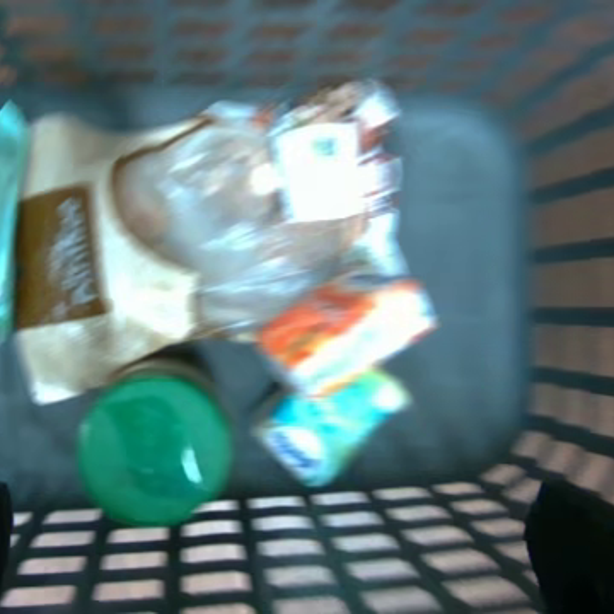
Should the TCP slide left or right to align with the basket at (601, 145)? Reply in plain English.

Right, judging by the image.

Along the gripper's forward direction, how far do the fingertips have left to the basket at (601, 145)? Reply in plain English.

Around 8.4 inches to go.

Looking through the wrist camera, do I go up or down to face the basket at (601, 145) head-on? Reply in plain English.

The answer is up.

